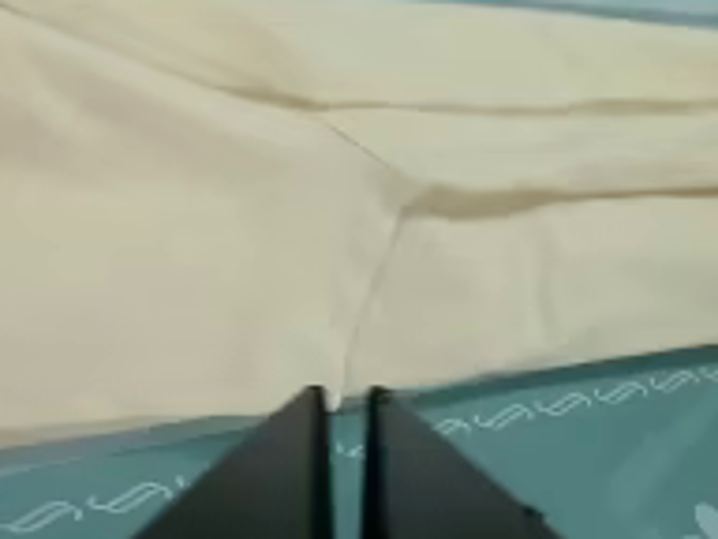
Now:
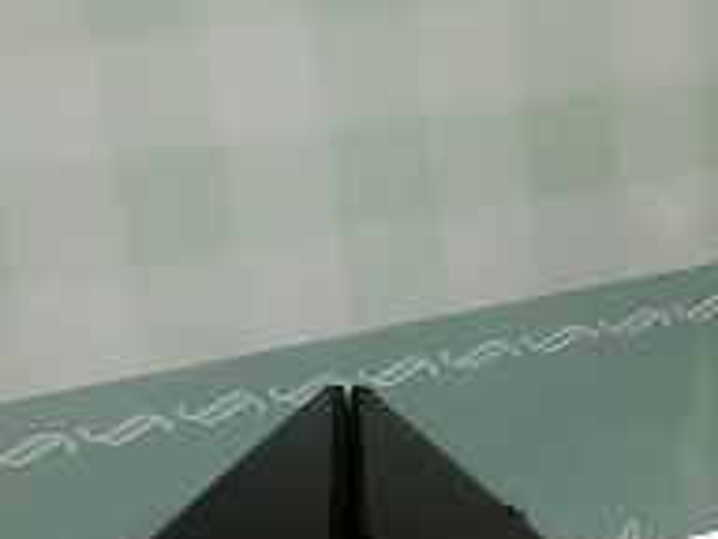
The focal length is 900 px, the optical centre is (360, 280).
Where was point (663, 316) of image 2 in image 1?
[590, 401]
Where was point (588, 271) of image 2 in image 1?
[530, 361]
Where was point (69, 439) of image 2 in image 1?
[79, 511]
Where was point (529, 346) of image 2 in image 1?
[482, 426]
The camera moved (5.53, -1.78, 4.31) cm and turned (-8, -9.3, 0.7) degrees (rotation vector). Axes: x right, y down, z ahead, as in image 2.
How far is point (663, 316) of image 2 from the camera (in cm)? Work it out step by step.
Match in image 1: (590, 401)
Lens distortion: small
Corrected for the turn = (590, 401) rotated by (8, 9.3, -0.7) degrees = (752, 274)
Disparity in x = 752 - 663 = 89 px
Pixels from centre = 752 - 360 = 392 px
Depth = (focal length · move right - pixels from centre · move ahead) / disparity = (900 · 5.53 - 392 · 4.31) / 89 = (4977 - 1689.52) / 89 = 3287.48 / 89 = 36.9 cm
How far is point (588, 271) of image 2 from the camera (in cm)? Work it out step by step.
Match in image 1: (530, 361)
Lens distortion: small
Corrected for the turn = (530, 361) rotated by (8, 9.3, -0.7) degrees = (687, 233)
Disparity in x = 687 - 588 = 99 px
Pixels from centre = 687 - 360 = 327 px
Depth = (focal length · move right - pixels from centre · move ahead) / disparity = (900 · 5.53 - 327 · 4.31) / 99 = (4977 - 1409.37) / 99 = 3567.63 / 99 = 36.0 cm
